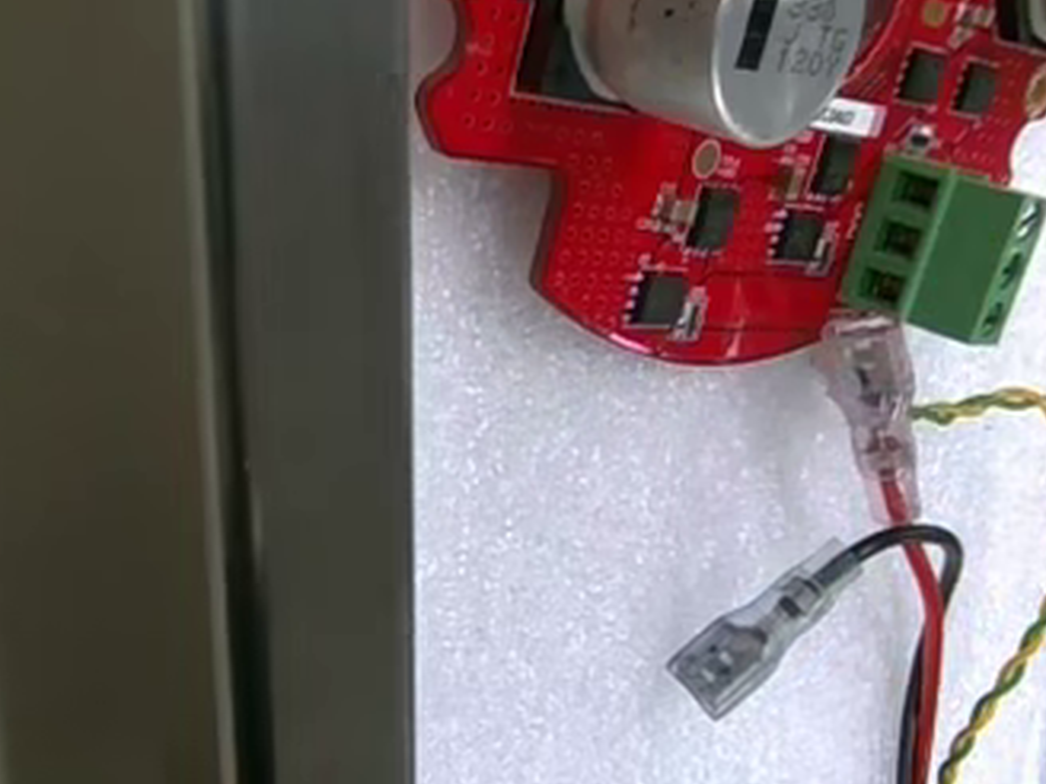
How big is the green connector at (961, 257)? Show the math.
Actual span ≈ 1.8 cm
Opposite edges: (865, 226), (1022, 278)
Span in the image = √((1022 - 865)² + (278 - 226)²) = 165 px
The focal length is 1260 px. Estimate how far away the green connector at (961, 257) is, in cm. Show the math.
Distance from the camera = focal length · actual span / span in the image = 1260 · 1.8 / 165 = 13.7 cm
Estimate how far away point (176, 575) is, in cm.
10.5
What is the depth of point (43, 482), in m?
0.10
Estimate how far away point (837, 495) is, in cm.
16.1
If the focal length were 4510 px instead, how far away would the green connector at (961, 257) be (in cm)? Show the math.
Distance from the camera = focal length · actual span / span in the image = 4510 · 1.8 / 165 = 49.2 cm
